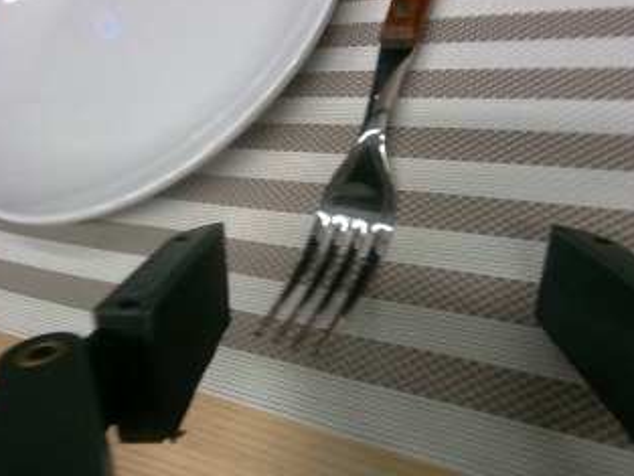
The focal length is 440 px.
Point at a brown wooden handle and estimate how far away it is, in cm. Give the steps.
Position in the image: (404, 25)
Opposite edges: (388, 12), (424, 22)
Size in pixels = sqrt((424 - 388)^2 + (22 - 12)^2) = 37 px
True size: about 1.3 cm
Distance = focal length * true size / size in pixels = 440 * 1.3 / 37 = 15.5 cm
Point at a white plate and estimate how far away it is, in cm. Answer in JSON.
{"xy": [108, 84], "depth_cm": 19.4}
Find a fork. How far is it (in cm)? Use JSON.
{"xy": [353, 221], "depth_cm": 13.6}
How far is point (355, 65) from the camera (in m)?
0.159
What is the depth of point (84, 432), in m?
0.049
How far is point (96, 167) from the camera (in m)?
0.172
